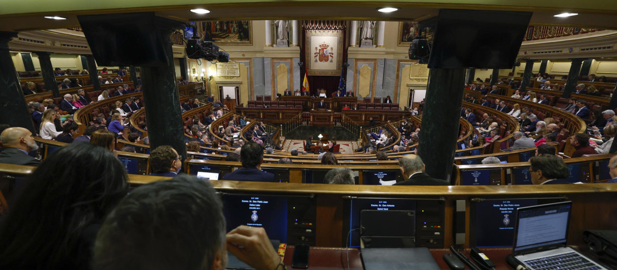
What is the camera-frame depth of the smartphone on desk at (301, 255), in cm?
162.1
